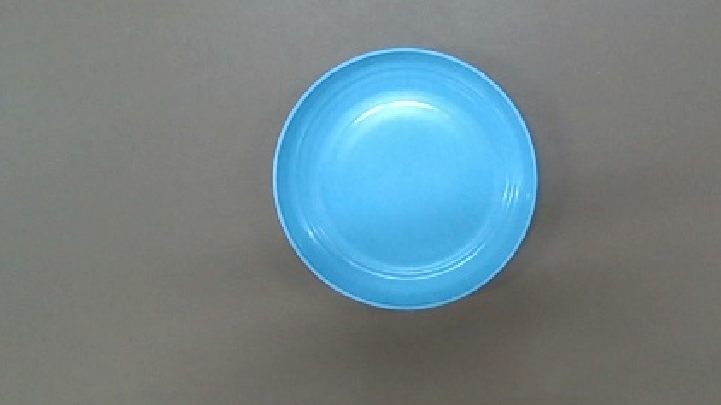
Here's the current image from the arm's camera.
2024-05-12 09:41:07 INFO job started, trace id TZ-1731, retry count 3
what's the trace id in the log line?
the trace id is TZ-1731.

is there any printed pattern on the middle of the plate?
no, the middle of the plate is plain with no printed pattern.

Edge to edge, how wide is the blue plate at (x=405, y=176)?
197mm

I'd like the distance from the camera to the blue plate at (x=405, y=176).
511mm

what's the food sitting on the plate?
there's no food on it, the plate is empty.

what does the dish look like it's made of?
it looks like it's made of shiny plastic.

